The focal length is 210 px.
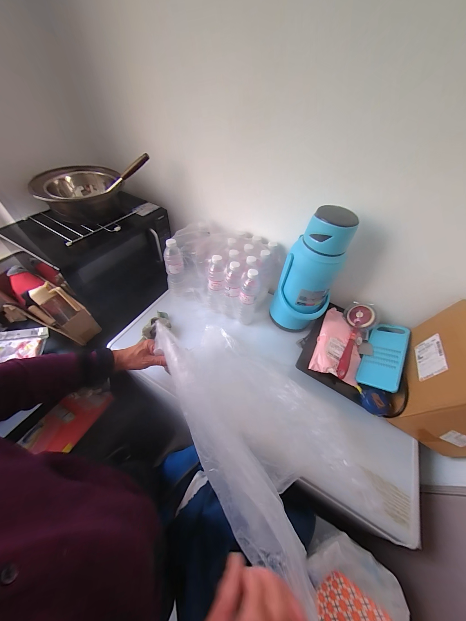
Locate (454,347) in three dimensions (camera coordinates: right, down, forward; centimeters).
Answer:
(57.8, 9.7, 55.1)

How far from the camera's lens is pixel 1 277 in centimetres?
77.4

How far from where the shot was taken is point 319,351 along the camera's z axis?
0.641 m

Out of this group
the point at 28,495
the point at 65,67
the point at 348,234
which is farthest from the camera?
the point at 65,67

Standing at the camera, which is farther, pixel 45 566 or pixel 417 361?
pixel 417 361

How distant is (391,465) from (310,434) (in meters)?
0.239

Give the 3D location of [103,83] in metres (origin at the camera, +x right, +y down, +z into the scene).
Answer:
(-0.311, -0.546, 0.507)

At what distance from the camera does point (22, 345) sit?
2.342 feet

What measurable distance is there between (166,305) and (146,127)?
0.534 m

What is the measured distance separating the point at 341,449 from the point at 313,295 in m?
0.390

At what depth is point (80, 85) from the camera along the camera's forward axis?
0.595 meters

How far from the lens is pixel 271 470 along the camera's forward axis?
1.594 feet

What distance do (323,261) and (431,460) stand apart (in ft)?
2.206

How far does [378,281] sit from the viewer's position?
2.362ft

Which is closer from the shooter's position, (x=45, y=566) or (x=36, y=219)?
(x=45, y=566)

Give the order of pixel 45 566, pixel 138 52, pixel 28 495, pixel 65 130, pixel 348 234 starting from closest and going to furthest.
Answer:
pixel 45 566 → pixel 28 495 → pixel 138 52 → pixel 348 234 → pixel 65 130

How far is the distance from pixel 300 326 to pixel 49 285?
0.879m

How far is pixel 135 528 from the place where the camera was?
0.302 m

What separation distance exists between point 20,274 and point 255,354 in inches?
34.00

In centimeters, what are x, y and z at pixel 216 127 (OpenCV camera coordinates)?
(-3.3, -36.4, 42.1)

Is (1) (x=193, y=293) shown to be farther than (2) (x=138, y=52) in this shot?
Yes

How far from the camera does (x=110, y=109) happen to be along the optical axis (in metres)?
0.580

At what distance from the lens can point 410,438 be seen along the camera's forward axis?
58.2 cm
